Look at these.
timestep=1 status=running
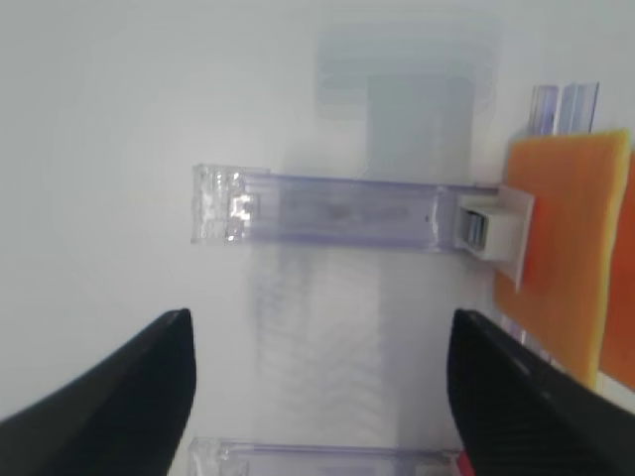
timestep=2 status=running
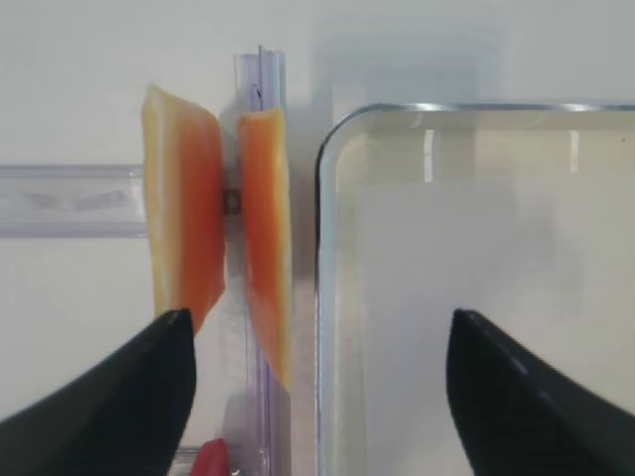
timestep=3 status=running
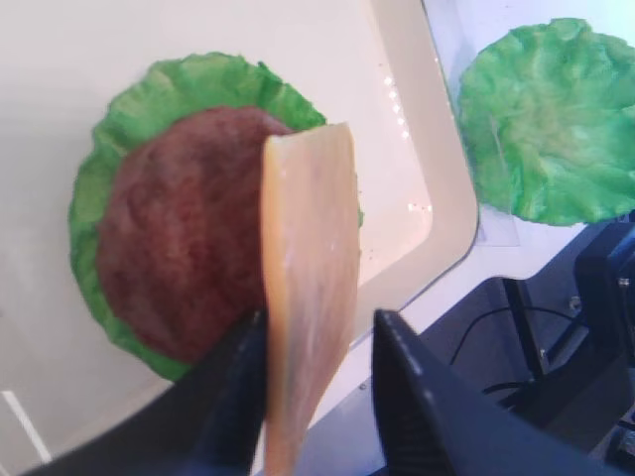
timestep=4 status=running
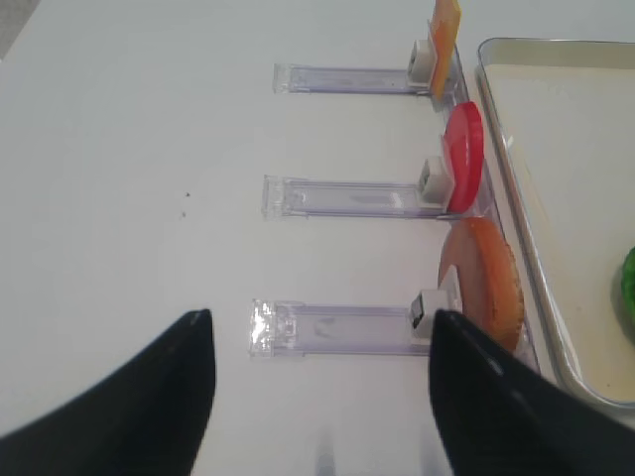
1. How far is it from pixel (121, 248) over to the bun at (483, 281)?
26.0 cm.
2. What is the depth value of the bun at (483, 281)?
25.6 cm.
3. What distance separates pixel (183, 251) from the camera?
36.7 cm.
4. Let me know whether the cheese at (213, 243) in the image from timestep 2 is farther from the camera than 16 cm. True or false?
True.
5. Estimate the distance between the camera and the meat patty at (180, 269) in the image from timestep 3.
14.3 cm.
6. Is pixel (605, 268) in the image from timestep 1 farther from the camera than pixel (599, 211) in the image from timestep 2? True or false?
False.
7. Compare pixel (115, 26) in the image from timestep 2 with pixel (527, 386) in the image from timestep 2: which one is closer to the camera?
Pixel (527, 386) in the image from timestep 2.
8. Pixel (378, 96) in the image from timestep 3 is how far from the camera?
25.6 cm.
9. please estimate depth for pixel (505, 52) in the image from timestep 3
27.5 cm.
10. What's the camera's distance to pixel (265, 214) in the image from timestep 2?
16.0 cm.
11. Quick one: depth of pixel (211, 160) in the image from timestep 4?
42.1 cm.
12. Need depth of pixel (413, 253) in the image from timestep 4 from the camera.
37.2 cm.
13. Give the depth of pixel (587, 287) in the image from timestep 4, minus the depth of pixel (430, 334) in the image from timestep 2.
10.6 cm.
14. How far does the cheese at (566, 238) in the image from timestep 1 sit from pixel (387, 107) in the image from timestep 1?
10.6 cm.
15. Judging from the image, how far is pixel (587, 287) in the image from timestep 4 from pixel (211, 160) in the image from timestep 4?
31.3 cm.
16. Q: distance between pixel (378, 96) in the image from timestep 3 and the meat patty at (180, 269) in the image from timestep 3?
15.6 cm.
